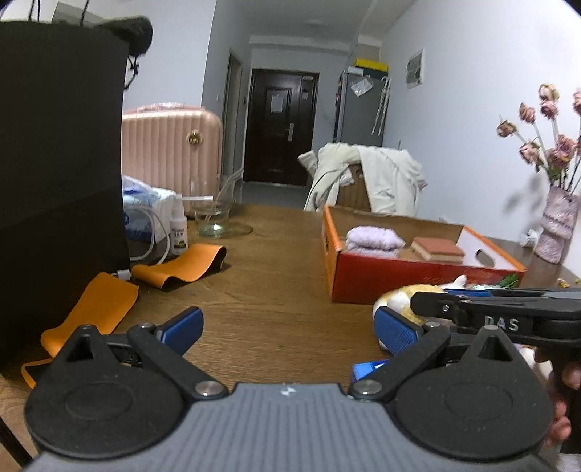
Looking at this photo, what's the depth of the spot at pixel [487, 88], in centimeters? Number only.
97.3

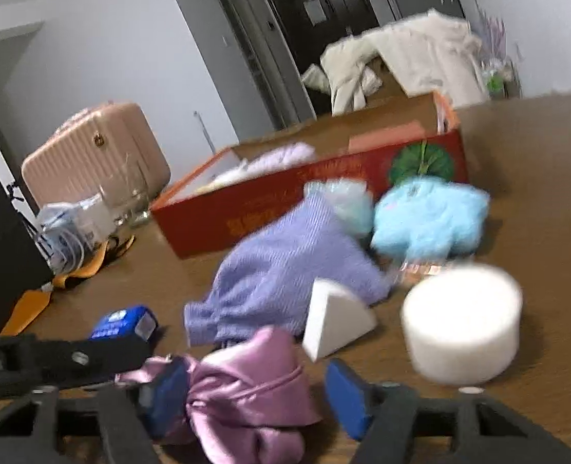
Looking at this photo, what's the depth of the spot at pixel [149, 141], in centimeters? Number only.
79.7

